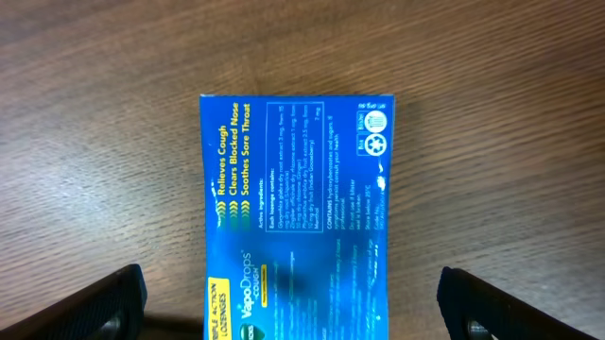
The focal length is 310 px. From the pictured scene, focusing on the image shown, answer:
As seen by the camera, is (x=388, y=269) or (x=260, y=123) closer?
(x=260, y=123)

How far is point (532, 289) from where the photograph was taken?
15.2cm

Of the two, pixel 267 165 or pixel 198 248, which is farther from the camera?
pixel 198 248

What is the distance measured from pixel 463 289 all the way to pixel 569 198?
0.11 metres

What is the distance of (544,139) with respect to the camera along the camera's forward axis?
0.15m

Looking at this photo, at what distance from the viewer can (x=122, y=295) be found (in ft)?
0.27

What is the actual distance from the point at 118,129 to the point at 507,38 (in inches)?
7.90

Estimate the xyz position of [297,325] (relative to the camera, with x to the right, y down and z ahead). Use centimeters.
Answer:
(-0.1, 6.4, 12.6)

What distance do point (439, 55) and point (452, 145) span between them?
4.5cm

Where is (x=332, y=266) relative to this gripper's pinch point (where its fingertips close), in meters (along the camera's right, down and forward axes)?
(0.013, 0.005, 0.029)

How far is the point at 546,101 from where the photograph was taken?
0.15 metres

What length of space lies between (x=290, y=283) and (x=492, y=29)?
6.03 inches

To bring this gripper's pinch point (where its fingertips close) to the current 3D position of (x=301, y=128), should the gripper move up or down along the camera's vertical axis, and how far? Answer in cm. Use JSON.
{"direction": "up", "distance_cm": 5.1}

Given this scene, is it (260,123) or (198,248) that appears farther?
(198,248)

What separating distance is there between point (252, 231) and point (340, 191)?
3.9 centimetres

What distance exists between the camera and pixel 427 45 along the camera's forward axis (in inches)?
5.92

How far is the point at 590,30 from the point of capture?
0.482ft

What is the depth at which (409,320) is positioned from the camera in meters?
0.15

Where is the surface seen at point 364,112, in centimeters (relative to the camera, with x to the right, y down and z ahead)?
(2.5, -2.2, 12.0)

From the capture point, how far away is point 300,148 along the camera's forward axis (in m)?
0.12

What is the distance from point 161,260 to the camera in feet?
0.52

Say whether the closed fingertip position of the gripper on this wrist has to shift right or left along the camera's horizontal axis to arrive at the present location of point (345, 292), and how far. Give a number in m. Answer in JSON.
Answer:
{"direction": "right", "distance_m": 0.019}

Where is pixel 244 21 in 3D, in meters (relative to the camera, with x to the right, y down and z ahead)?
(-0.028, -0.074, 0.154)

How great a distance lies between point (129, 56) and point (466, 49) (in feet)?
0.56

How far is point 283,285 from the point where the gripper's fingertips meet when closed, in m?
0.03
